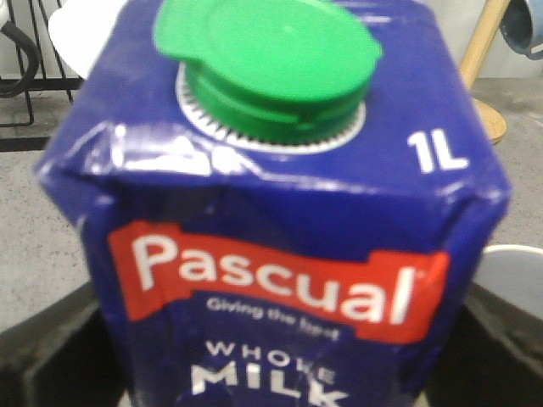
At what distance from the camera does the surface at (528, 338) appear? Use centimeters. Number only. 6.7
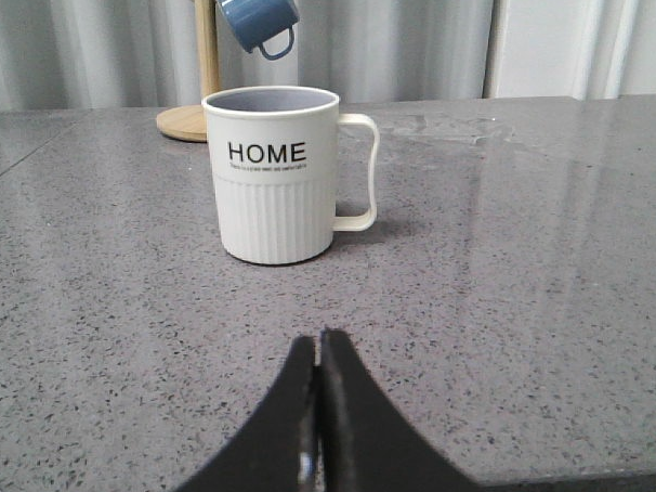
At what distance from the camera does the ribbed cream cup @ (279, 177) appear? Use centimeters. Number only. 30.4
